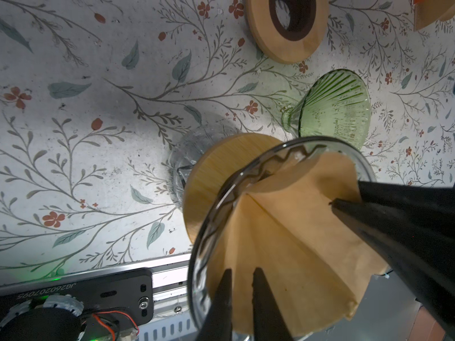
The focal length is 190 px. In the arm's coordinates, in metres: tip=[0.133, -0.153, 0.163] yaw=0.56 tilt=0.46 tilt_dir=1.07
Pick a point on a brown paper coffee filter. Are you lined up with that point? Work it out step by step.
Brown paper coffee filter: pixel (316, 268)
Where the gripper would land: (188, 184)
Error right in the image ≈ 0.056 m
Error up in the image ≈ -0.015 m
Image right, in the arm's axes = (cos(yaw), sin(yaw)) = (cos(0.56), sin(0.56)) = (0.847, 0.531)
Image up, in the arm's axes = (-sin(yaw), cos(yaw)) = (-0.531, 0.847)
Move = error right × image right + error up × image up = 0.056 × (0.847, 0.531) + (-0.015) × (-0.531, 0.847) = (0.055, 0.017) m
New position = tip + move = (0.133, -0.153) + (0.055, 0.017) = (0.188, -0.136) m
Length of the move = √(0.055² + 0.017²) = 0.058 m
Lined up (within 0.02 m)? 0.058 ≥ 0.02, so no
